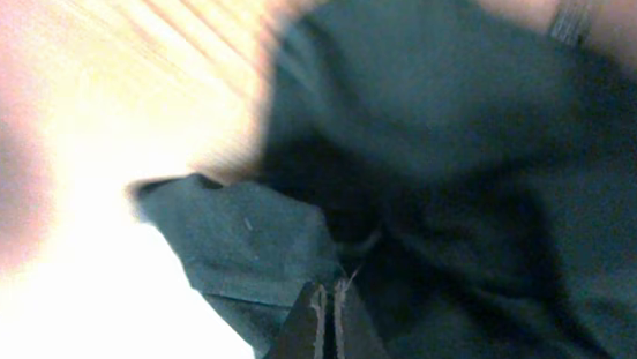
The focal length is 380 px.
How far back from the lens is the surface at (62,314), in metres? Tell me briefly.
The surface at (62,314) appears at a camera distance of 0.256 metres.
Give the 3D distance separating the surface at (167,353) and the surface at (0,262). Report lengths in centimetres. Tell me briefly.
Measured in 3D, the distance from the surface at (167,353) to the surface at (0,262) is 13.8 centimetres.
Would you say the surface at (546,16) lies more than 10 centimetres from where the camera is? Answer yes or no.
Yes.
